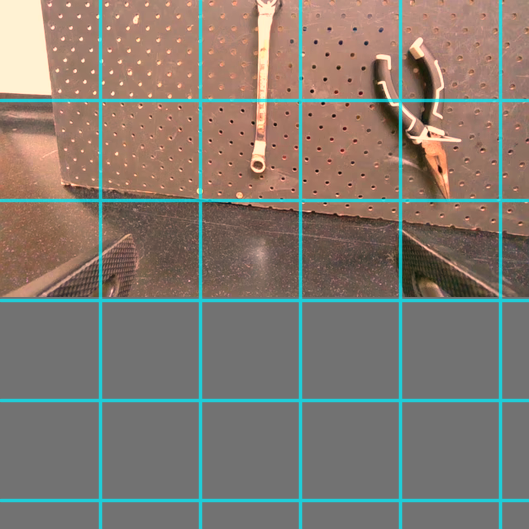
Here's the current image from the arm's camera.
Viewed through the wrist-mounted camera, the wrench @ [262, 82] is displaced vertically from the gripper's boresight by 0.3 inches up.
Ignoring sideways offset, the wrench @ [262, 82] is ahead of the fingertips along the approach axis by 8.8 inches.
